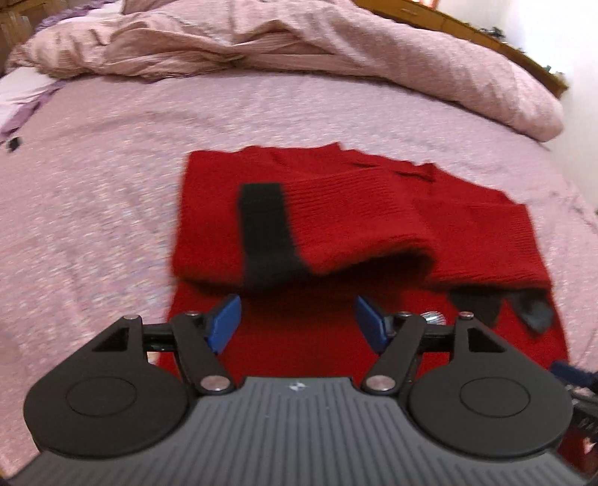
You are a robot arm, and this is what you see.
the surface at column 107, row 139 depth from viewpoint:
32cm
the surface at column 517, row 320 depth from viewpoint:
22cm
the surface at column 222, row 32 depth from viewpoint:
46cm
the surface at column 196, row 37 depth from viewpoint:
44cm
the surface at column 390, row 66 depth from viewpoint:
54cm
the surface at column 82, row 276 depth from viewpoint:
19cm
